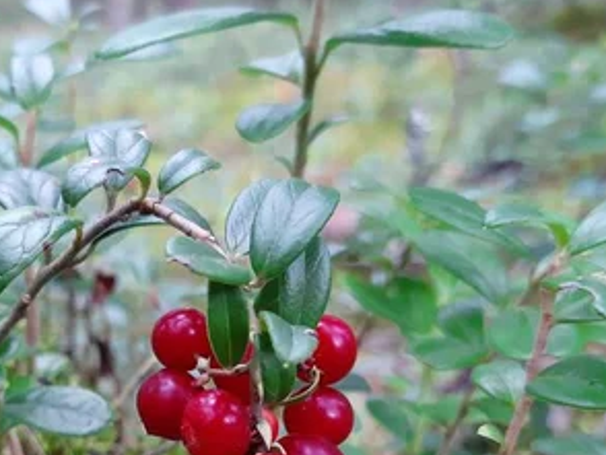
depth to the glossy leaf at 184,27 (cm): 16.2
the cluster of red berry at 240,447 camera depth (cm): 12.4
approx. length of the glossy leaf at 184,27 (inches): 1.0
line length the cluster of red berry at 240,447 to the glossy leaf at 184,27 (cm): 6.6
